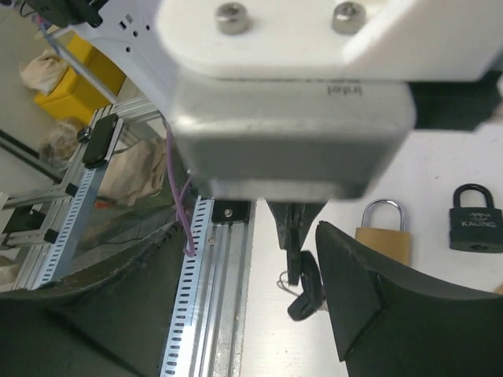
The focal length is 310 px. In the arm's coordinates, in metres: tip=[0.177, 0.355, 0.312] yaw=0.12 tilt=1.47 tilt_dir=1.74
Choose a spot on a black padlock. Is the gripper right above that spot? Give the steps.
Black padlock: pixel (475, 221)
Going straight down, the gripper lands at: (344, 325)
Error right in the image ≈ 0.172 m
Error up in the image ≈ 0.099 m
Image right, in the arm's axes = (cos(yaw), sin(yaw)) = (cos(0.12), sin(0.12)) = (0.993, 0.120)
Image up, in the arm's axes = (-sin(yaw), cos(yaw)) = (-0.120, 0.993)
Move = error right × image right + error up × image up = 0.172 × (0.993, 0.120) + 0.099 × (-0.120, 0.993) = (0.159, 0.119) m
New position = tip + move = (0.177, 0.355) + (0.159, 0.119) = (0.336, 0.474) m
Distance to move = √(0.159² + 0.119²) = 0.199 m
Lined up (within 0.02 m)? 0.199 ≥ 0.02, so no
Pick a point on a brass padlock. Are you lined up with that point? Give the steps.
Brass padlock: pixel (383, 232)
Going straight down, the gripper lands at: (344, 325)
Error right in the image ≈ 0.069 m
Error up in the image ≈ 0.106 m
Image right, in the arm's axes = (cos(yaw), sin(yaw)) = (cos(0.12), sin(0.12)) = (0.993, 0.120)
Image up, in the arm's axes = (-sin(yaw), cos(yaw)) = (-0.120, 0.993)
Move = error right × image right + error up × image up = 0.069 × (0.993, 0.120) + 0.106 × (-0.120, 0.993) = (0.056, 0.114) m
New position = tip + move = (0.177, 0.355) + (0.056, 0.114) = (0.233, 0.469) m
Distance to move = √(0.056² + 0.114²) = 0.127 m
Lined up (within 0.02 m)? 0.127 ≥ 0.02, so no
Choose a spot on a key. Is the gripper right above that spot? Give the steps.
Key: pixel (304, 276)
Going straight down, the gripper lands at: (344, 325)
Error right in the image ≈ 0.020 m (as if seen from straight overhead; perspective puts the point's pixel left of the landing spot)
Error up in the image ≈ -0.020 m (as if seen from straight overhead; perspective puts the point's pixel above the landing spot)
Image right, in the arm's axes = (cos(yaw), sin(yaw)) = (cos(0.12), sin(0.12)) = (0.993, 0.120)
Image up, in the arm's axes = (-sin(yaw), cos(yaw)) = (-0.120, 0.993)
Move = error right × image right + error up × image up = 0.020 × (0.993, 0.120) + (-0.020) × (-0.120, 0.993) = (0.022, -0.017) m
New position = tip + move = (0.177, 0.355) + (0.022, -0.017) = (0.199, 0.338) m
Distance to move = √(0.022² + (-0.017)²) = 0.028 m
Lined up (within 0.02 m)? 0.028 ≥ 0.02, so no
